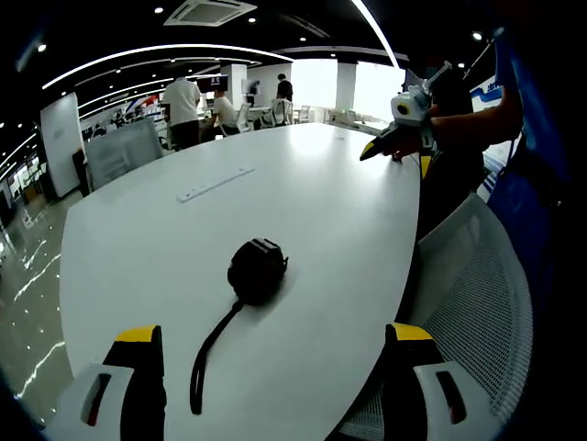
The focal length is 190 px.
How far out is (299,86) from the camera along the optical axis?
4668 millimetres

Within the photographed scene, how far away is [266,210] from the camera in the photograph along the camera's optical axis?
472 mm

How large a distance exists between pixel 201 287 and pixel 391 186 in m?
0.69

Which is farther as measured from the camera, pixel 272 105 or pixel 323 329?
pixel 272 105

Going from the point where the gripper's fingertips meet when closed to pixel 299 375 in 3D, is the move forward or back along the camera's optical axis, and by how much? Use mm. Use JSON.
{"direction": "forward", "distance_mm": 84}

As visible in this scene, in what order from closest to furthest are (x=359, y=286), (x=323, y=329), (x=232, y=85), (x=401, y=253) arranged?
(x=323, y=329) < (x=359, y=286) < (x=401, y=253) < (x=232, y=85)

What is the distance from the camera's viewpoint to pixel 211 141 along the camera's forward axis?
1056mm

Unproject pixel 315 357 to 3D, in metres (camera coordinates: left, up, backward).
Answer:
(-0.043, -0.166, -0.219)

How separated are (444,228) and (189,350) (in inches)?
20.78

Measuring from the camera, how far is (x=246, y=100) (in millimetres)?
3685

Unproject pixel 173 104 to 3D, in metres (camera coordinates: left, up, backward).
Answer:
(1.564, 1.843, -2.049)

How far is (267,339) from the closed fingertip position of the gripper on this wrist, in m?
0.15

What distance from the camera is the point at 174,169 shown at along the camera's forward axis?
70.6 centimetres

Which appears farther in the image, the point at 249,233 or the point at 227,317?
the point at 249,233

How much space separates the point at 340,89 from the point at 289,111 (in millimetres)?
2154

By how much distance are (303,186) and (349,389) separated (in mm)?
532

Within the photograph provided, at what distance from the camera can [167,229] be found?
408mm

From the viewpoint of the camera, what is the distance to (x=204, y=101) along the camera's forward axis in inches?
119.85

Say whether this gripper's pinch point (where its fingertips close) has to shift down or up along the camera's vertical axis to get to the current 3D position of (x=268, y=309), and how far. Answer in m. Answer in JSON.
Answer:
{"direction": "down", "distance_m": 0.056}

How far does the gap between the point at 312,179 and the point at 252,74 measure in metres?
7.16

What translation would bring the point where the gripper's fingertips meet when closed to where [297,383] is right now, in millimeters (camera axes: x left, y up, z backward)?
(-16, -131, -75)

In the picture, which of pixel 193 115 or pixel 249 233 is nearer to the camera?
pixel 249 233

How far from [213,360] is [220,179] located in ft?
1.79

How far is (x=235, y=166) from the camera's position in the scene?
70.5 centimetres

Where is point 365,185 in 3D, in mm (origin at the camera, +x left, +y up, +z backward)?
(-291, 165, -626)

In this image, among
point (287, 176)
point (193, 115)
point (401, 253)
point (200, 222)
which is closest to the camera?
point (401, 253)

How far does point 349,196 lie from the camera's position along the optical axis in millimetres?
552
